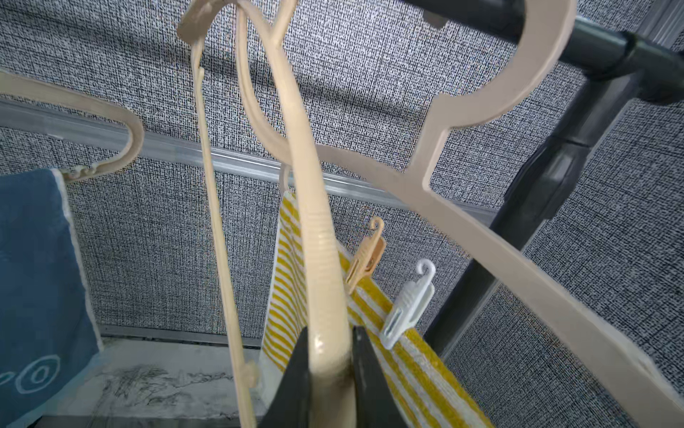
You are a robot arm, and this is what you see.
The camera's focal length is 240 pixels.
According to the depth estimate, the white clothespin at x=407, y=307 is 16.9 centimetres from the camera.
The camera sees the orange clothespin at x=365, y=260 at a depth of 20.8 centimetres.
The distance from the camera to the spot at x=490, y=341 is 59.6 centimetres.
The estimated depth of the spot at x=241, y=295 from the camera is 61.0 centimetres.
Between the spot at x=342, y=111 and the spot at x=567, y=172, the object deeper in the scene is the spot at x=342, y=111.
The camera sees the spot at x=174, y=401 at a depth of 50.6 centimetres.
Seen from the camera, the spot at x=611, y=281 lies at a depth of 41.2 centimetres.
